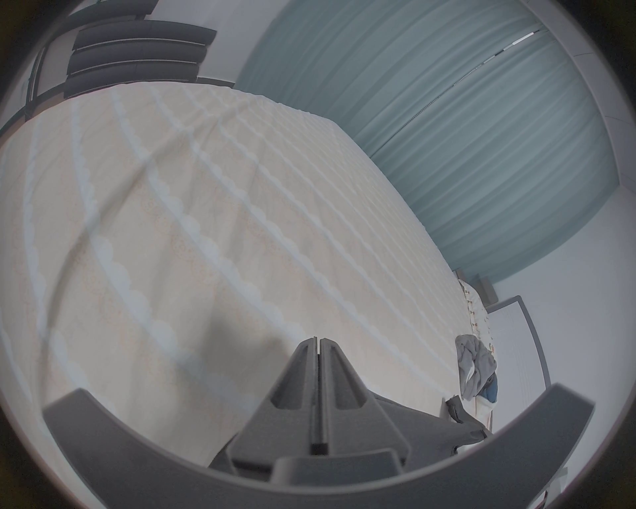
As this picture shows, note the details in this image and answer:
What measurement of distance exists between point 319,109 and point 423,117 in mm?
796

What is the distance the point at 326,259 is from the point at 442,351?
447 mm

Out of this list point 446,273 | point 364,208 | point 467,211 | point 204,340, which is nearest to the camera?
point 204,340

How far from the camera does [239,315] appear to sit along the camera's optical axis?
0.452 ft

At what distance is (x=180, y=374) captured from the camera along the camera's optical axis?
8.7cm

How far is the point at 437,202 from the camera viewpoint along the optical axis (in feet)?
3.747

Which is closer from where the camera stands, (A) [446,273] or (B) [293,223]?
(B) [293,223]

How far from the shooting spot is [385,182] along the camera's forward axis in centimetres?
88.9

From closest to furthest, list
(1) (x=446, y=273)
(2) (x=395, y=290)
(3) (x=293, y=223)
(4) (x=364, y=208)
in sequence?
(3) (x=293, y=223)
(2) (x=395, y=290)
(4) (x=364, y=208)
(1) (x=446, y=273)

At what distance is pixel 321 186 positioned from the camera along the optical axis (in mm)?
344

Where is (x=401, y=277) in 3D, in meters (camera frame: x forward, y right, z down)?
(0.386, 0.205, 0.055)

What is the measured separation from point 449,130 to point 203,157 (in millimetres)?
1468

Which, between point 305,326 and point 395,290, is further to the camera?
point 395,290

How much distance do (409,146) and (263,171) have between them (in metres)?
1.270

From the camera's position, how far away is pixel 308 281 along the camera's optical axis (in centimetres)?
20.5

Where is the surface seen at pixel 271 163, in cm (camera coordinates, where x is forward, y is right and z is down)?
(27.3, -7.8, -15.9)

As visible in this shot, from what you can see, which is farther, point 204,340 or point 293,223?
point 293,223

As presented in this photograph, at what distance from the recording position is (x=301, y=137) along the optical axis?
0.430 metres

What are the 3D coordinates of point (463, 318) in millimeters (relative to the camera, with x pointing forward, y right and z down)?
(704, 777, 339)

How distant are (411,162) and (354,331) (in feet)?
4.390

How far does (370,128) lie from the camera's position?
1.066 meters

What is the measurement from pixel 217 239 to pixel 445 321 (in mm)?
680

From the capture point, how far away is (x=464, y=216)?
3.587ft
